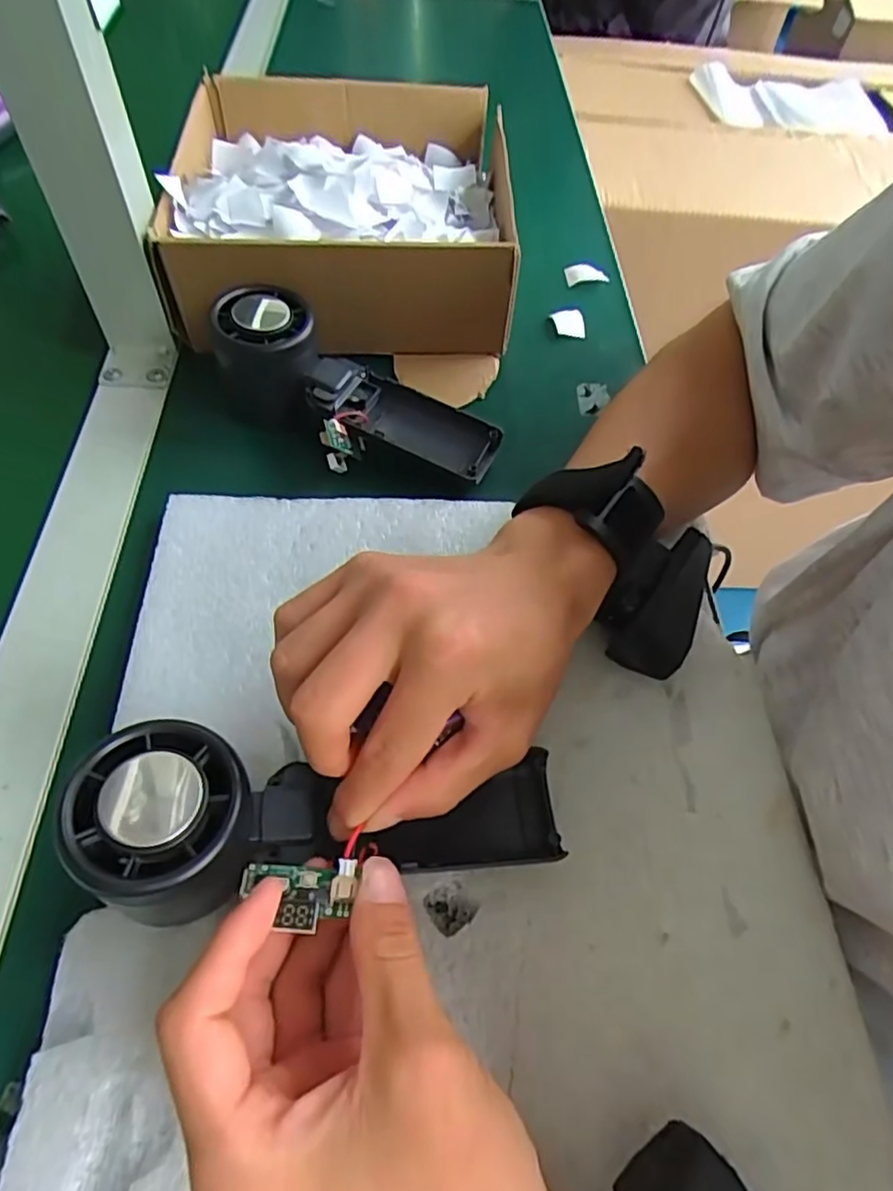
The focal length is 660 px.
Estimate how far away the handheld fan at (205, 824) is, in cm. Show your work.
Edges: (57, 841), (547, 757)
Real size ≈ 17.0 cm
Size in pixels = √((547 - 57)² + (841 - 757)²) = 497 px
Depth = focal length × real size / size in pixels = 660 × 17.0 / 497 = 22.6 cm
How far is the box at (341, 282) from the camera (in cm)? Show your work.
Edges: (149, 240), (517, 240)
Real size ≈ 24.3 cm
Size in pixels = 517 - 149 = 368 px
Depth = focal length × real size / size in pixels = 660 × 24.3 / 368 = 43.6 cm
